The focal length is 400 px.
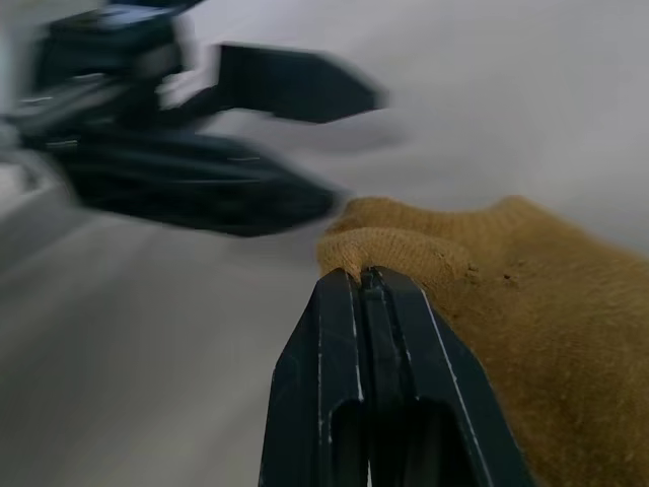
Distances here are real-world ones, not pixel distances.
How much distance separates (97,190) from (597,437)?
5.34 inches

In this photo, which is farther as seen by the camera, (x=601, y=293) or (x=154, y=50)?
(x=154, y=50)

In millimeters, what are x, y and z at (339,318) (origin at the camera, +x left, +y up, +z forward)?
(-3, -13, 70)

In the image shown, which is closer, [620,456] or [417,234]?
[620,456]

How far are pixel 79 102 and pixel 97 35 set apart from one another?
2.7cm

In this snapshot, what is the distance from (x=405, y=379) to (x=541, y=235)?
0.266ft

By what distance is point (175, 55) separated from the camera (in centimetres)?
14.6

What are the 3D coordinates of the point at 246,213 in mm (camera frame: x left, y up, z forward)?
(21, 8, 117)

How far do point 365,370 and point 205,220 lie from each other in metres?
0.074

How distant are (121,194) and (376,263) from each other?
0.252 ft

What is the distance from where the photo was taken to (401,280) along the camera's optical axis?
0.080 metres

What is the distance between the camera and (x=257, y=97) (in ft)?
0.602

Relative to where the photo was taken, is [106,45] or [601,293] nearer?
[601,293]

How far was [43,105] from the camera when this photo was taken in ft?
0.383

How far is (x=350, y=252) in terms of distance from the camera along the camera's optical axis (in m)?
0.096

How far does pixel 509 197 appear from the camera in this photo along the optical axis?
142mm

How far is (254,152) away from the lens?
4.56 inches

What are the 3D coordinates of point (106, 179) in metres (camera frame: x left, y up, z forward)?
(0.061, 0.018, 0.115)

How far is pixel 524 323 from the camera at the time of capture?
97mm

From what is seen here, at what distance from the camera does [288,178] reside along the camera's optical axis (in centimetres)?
11.6

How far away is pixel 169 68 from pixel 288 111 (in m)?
0.060
